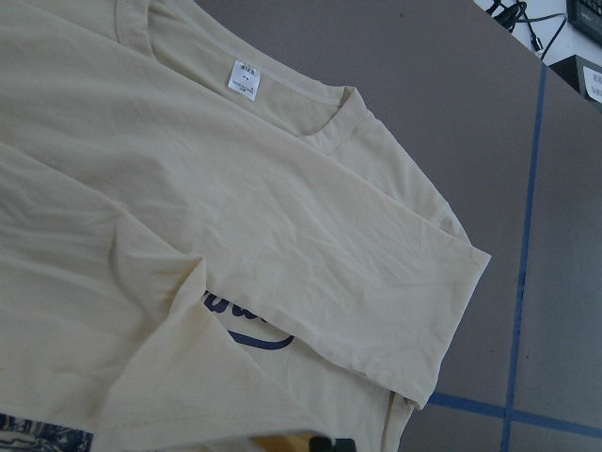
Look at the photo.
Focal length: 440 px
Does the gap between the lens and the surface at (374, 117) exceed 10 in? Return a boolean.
True

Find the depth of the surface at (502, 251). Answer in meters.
The depth is 0.434 m.

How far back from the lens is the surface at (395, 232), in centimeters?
Looks like 35.6 cm.

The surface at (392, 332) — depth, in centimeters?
Approximately 33.8 cm.

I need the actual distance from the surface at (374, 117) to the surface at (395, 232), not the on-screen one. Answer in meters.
~0.095 m

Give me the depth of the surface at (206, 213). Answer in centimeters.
Approximately 27.4 cm.

